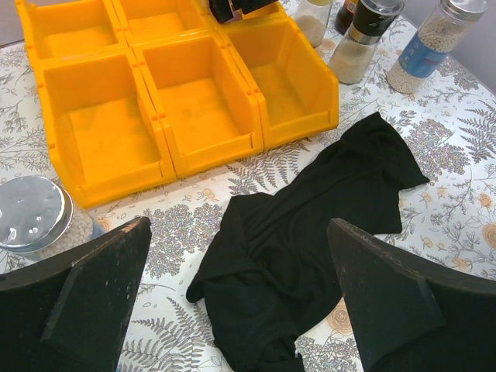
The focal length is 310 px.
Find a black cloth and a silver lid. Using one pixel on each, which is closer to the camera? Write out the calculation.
Black cloth: at (266, 279), depth ≈ 32.7 cm
Silver lid: at (35, 205), depth ≈ 22.0 cm
Comparison: 22.0 < 32.7
Closer to the camera: silver lid
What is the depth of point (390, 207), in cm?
41.3
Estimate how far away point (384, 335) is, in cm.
9.2
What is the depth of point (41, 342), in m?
0.071
